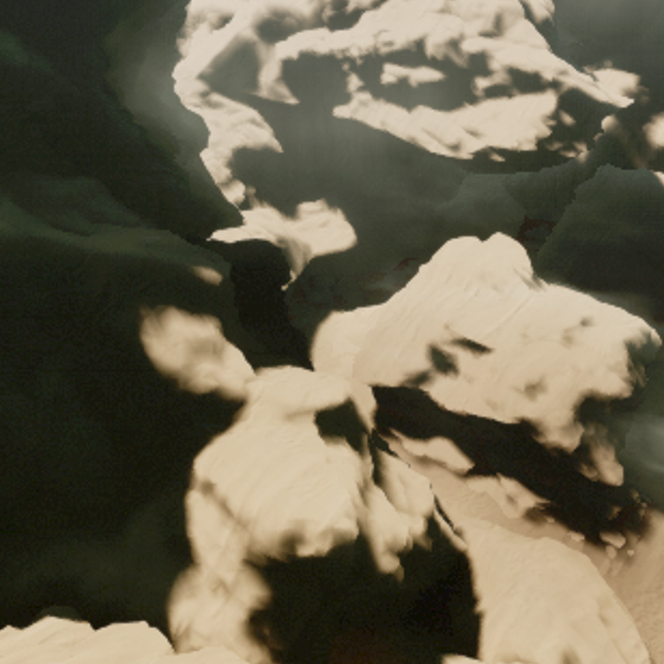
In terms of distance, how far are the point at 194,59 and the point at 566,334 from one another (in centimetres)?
4620

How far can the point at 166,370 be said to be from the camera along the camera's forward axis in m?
25.5

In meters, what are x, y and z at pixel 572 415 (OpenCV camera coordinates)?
(12.48, 4.33, 38.13)

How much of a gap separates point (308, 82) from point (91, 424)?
4834cm

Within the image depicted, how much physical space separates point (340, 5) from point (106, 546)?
193ft

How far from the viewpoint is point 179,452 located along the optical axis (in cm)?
2525

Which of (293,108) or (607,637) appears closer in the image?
(607,637)

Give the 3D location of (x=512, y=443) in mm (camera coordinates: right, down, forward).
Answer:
(9642, 6025, 39218)

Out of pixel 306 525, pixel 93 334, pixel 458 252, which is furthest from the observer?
pixel 458 252

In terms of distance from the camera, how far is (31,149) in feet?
105

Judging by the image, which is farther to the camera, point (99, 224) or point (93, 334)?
point (99, 224)

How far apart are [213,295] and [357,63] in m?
40.3

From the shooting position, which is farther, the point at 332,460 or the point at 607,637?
the point at 607,637

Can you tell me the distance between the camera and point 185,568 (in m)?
22.5

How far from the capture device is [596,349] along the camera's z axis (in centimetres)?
4075

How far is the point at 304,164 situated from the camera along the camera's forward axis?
2622 inches

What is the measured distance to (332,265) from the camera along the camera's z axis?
58.5 m

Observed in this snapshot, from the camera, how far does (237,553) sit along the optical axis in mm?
22309

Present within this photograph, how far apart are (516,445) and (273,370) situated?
57.3ft

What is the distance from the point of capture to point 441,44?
57357 mm

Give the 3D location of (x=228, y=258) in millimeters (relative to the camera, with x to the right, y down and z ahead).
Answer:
(-5785, -4057, 37031)

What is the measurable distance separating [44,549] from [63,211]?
581 inches

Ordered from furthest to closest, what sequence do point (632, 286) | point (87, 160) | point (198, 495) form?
point (632, 286)
point (87, 160)
point (198, 495)
